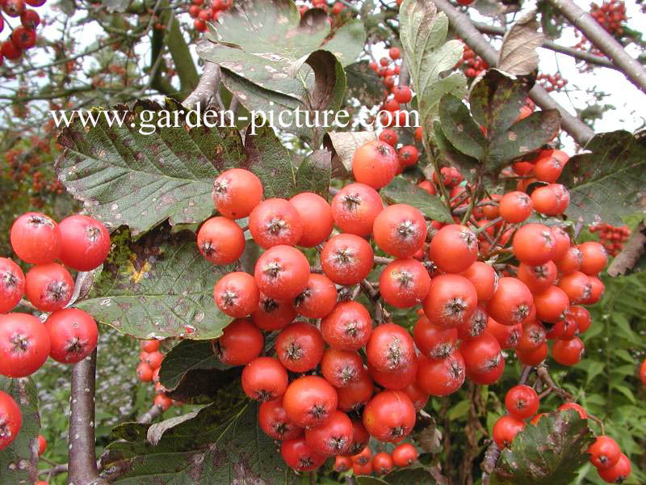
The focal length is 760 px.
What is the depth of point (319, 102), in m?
0.21
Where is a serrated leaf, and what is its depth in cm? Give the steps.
Location: (145, 169)
Edges: (56, 169), (241, 159)
Apparent size = sqrt((241 - 56)^2 + (169 - 159)^2) = 185 px
True size ≈ 4.7 cm
Depth = focal length * true size / apparent size = 760 * 4.7 / 185 = 19.3 cm
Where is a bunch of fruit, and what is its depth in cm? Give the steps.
Location: (410, 276)
Edges: (213, 343), (604, 263)
Apparent size = sqrt((604 - 213)^2 + (343 - 263)^2) = 399 px
True size ≈ 9.2 cm
Depth = focal length * true size / apparent size = 760 * 9.2 / 399 = 17.5 cm
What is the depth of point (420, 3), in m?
0.21
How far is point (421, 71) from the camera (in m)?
0.21
